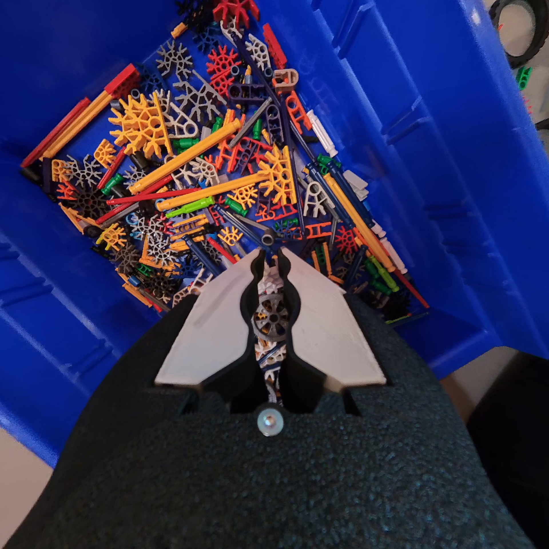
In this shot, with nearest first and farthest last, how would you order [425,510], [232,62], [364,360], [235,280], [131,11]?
1. [425,510]
2. [364,360]
3. [235,280]
4. [131,11]
5. [232,62]

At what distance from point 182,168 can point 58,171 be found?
0.281 ft

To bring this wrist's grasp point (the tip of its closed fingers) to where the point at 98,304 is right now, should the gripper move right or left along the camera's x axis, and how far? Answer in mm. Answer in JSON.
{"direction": "left", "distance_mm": 112}

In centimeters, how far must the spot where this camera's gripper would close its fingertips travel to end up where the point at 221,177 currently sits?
6.6

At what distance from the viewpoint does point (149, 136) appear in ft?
0.492

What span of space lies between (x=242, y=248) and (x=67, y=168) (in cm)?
12.8

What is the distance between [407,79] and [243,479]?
13.9cm

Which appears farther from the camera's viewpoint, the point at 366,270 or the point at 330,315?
the point at 366,270

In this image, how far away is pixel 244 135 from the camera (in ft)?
0.502

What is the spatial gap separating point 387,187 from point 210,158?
4.67 inches

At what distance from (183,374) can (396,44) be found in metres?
0.138

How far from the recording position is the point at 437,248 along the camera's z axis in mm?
139

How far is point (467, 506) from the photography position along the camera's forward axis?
0.132 feet

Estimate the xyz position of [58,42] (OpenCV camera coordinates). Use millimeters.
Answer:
(-109, -118, 116)

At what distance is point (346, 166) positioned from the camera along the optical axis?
164 millimetres

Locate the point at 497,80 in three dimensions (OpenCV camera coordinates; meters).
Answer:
(0.069, -0.060, 0.071)

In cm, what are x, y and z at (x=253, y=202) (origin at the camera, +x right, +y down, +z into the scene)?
(-1.5, -5.1, 16.3)

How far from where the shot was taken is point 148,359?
6.9 cm

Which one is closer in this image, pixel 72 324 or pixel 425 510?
pixel 425 510

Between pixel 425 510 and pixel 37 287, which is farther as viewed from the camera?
pixel 37 287

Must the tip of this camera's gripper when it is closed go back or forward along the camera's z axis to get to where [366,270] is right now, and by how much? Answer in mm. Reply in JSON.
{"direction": "forward", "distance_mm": 33}

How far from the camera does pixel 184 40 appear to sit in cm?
14.8

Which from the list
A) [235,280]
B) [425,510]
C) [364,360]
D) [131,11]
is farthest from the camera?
[131,11]

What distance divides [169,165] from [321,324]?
14.3 cm

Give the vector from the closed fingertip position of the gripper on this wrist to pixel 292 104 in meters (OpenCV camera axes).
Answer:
(0.012, -0.101, 0.007)

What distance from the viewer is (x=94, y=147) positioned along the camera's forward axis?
159 mm

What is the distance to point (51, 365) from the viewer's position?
0.357ft
